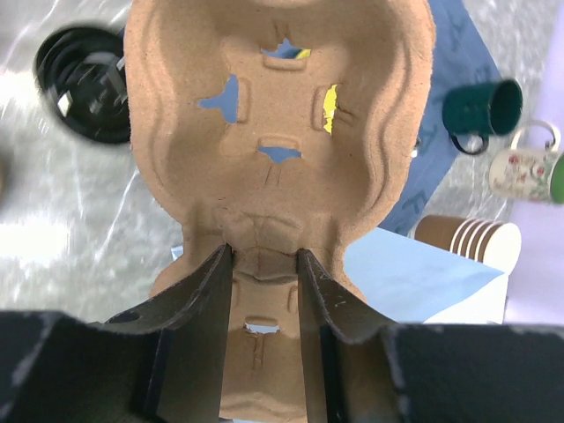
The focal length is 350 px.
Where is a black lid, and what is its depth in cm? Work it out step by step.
Pixel: (79, 62)
Endpoints: (76, 28), (86, 136)
Apparent span = √((86 - 76)² + (136 - 28)²) = 108 px
Actual span ≈ 8.4 cm
Distance = focal length · actual span / apparent span = 350 · 8.4 / 108 = 27.2 cm
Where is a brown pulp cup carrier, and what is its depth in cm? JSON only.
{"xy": [315, 202], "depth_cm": 14.6}
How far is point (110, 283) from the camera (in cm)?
39.0
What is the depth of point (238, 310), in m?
0.169
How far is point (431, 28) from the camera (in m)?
0.103
